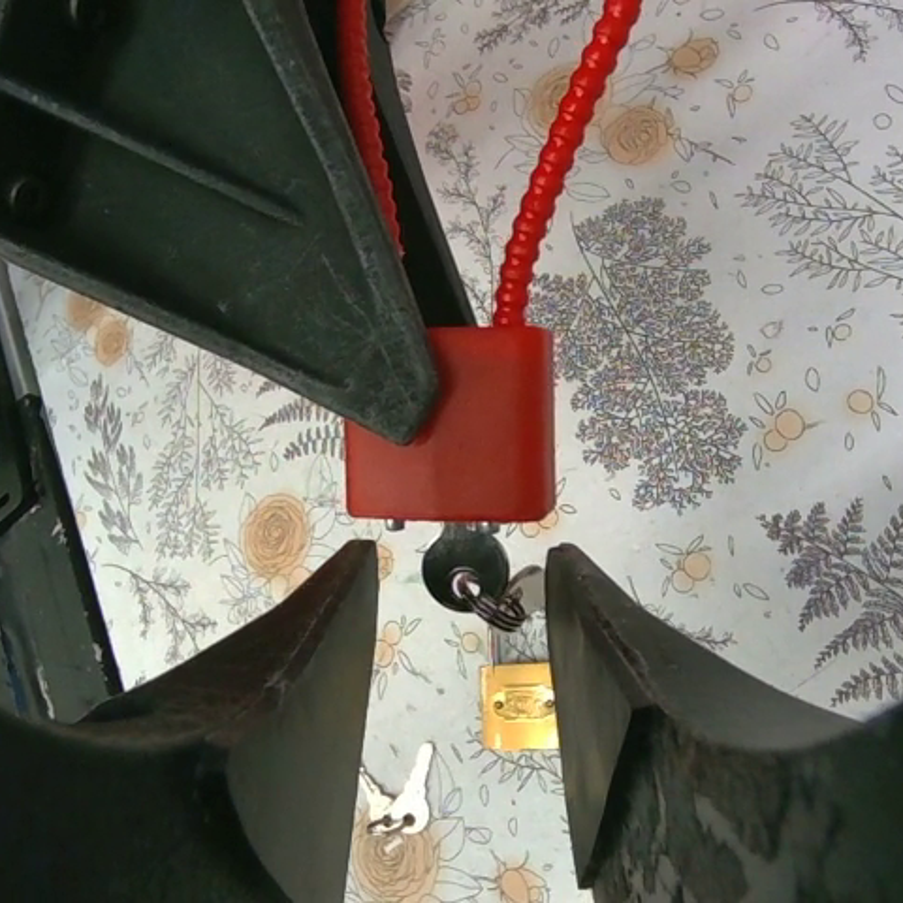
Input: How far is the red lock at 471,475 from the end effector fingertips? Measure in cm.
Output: 2.8 cm
